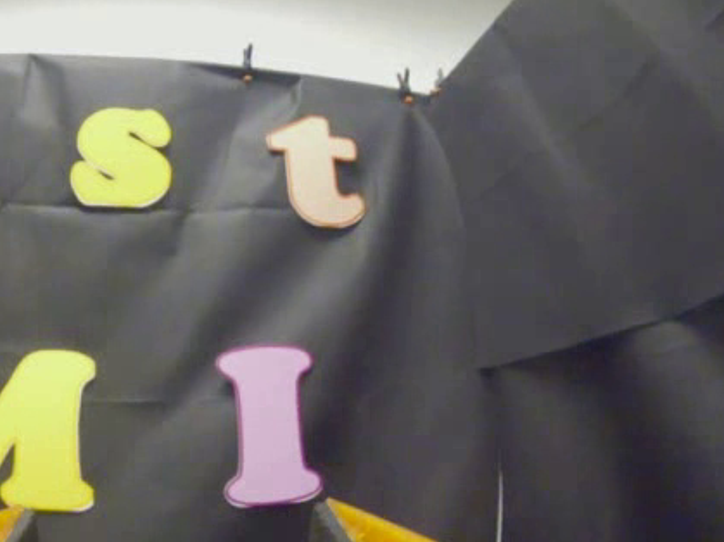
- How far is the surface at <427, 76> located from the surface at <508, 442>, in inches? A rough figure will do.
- 40 in
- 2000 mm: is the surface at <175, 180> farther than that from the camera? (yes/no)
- no
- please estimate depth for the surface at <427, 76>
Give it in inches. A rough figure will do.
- 55 in
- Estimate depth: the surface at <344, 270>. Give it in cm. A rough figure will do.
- 103 cm
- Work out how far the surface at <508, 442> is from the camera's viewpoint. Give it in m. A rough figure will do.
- 0.94 m
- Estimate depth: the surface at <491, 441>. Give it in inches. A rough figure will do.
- 38 in
